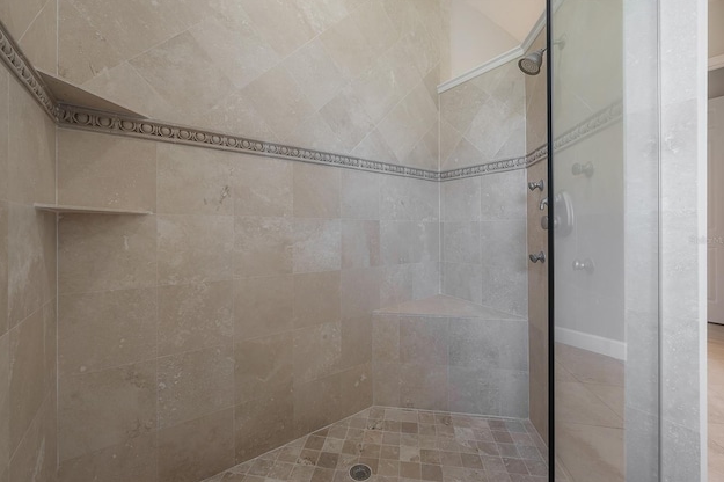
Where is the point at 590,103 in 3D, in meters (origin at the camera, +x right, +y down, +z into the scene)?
(0.63, -0.38, 0.79)

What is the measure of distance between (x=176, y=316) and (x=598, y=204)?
4.88 ft

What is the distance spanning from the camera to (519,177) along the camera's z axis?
5.58 ft

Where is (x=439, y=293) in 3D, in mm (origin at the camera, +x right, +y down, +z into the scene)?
(580, 394, 2138)

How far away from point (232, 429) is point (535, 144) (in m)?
2.07

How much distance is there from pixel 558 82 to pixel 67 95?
60.8 inches

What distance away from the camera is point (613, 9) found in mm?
727

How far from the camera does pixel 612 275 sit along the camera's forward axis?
2.41ft

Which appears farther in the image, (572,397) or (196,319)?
(196,319)

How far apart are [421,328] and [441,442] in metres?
0.55

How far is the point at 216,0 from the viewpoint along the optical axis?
1213mm

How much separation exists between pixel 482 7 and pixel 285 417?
3098 mm

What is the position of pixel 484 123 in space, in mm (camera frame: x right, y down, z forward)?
(806, -773, 1875)

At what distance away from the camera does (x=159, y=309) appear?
3.63 ft

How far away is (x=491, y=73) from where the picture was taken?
1.85m

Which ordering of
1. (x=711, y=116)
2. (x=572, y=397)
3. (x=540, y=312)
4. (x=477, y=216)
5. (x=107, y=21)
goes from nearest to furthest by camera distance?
(x=711, y=116) < (x=572, y=397) < (x=107, y=21) < (x=540, y=312) < (x=477, y=216)

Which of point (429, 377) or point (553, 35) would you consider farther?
point (429, 377)

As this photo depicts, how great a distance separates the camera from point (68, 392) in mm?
971

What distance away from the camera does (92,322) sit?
998mm

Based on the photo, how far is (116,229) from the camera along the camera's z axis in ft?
3.38

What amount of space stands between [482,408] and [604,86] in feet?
5.27

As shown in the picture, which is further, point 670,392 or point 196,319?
point 196,319

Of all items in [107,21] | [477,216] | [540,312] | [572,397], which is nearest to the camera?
[572,397]
